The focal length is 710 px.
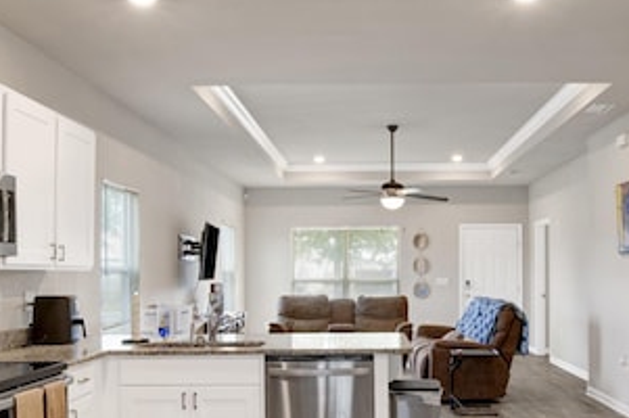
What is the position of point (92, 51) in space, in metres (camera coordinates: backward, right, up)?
(-4.51, -1.34, 0.95)

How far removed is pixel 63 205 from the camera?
13.1 ft

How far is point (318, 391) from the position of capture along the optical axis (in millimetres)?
3783

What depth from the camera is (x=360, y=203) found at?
434 inches

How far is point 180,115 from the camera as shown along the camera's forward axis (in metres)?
6.29

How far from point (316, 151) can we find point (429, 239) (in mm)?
2702

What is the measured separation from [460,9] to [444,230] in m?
7.49

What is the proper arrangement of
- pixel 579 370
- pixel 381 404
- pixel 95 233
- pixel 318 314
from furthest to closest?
1. pixel 318 314
2. pixel 579 370
3. pixel 95 233
4. pixel 381 404

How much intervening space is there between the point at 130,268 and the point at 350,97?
2.43 meters

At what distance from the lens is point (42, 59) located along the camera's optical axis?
4.54 metres

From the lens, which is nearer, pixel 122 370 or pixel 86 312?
pixel 122 370

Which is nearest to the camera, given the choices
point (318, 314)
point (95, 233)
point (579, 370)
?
point (95, 233)

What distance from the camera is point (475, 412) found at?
6.11m

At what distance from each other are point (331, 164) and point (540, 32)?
650cm

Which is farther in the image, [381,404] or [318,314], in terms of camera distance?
[318,314]

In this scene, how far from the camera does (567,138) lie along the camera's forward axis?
7.17m

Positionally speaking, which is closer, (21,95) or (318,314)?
(21,95)

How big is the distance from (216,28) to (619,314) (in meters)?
4.27

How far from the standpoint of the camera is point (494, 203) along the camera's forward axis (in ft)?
35.8

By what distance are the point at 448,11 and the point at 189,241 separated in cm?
462

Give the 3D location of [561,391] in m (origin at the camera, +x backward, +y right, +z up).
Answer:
(-7.01, 2.56, -1.89)

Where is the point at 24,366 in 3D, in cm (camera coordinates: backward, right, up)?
(-314, -127, -70)

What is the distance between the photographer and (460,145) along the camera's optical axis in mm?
8692
